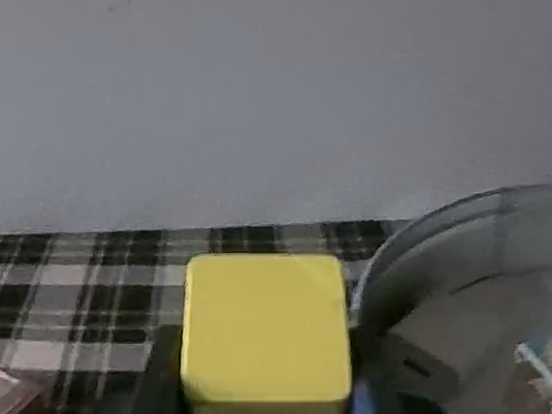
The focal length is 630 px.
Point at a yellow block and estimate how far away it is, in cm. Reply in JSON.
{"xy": [262, 350], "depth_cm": 10.5}
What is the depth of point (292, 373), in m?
0.102
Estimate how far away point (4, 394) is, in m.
0.233
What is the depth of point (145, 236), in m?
0.388
